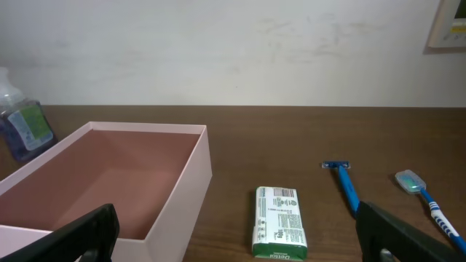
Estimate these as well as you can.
Is the green-and-white box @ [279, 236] inside 360 mm of the manipulator's finger tips?
yep

gripper pushed 300 mm where it points... still short of the toothbrush @ [413, 185]?
nope

left or right for the toothbrush @ [413, 185]
right

